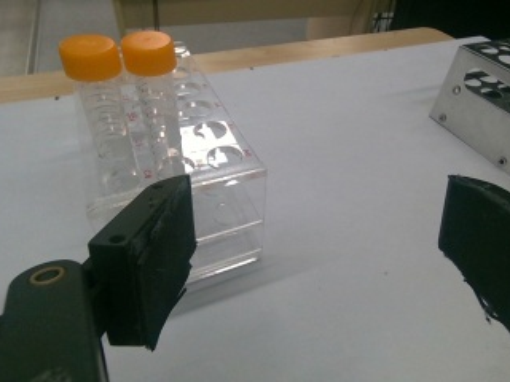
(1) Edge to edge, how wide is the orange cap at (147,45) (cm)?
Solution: around 2.0cm
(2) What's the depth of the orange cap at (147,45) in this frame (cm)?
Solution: around 13.7cm
